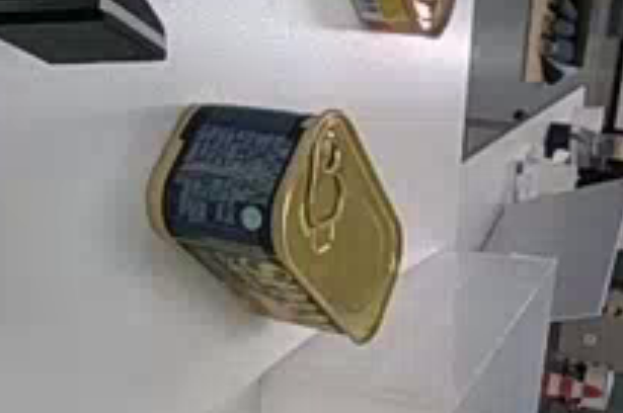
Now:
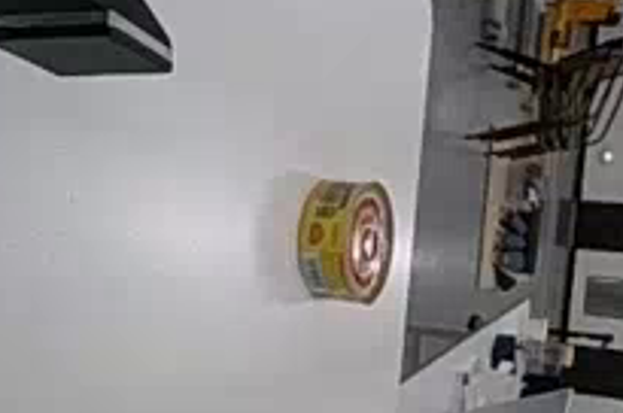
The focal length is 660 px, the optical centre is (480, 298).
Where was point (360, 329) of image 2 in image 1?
[421, 79]
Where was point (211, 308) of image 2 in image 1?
[248, 18]
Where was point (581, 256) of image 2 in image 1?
out of view
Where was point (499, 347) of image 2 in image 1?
[553, 136]
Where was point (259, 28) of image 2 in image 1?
out of view
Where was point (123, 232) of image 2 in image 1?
out of view
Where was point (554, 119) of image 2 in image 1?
out of view
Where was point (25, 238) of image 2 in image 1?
out of view
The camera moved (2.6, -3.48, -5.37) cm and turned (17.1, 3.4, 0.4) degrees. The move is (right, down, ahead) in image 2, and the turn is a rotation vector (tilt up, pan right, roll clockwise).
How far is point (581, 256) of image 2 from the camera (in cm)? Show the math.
In image 1: out of view, so can't triangulate
Depth by eye ≈ 1123.7 cm
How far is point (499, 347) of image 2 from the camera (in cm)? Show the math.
In image 1: (553, 136)
Lens distortion: small
Corrected for the turn = (553, 136) rotated by (-17.1, -3.4, -0.4) degrees = (511, 336)
Shift in x = 511 - 499 = 12 px
Pixels from centre = 511 - 480 = 31 px
Depth = (focal length · move right - pixels from centre · move ahead) / shift = (660 · 2.6 - 31 · (-5.37)) / 12 = (1716 - (-166.47)) / 12 = 1882.47 / 12 = 156.9 cm
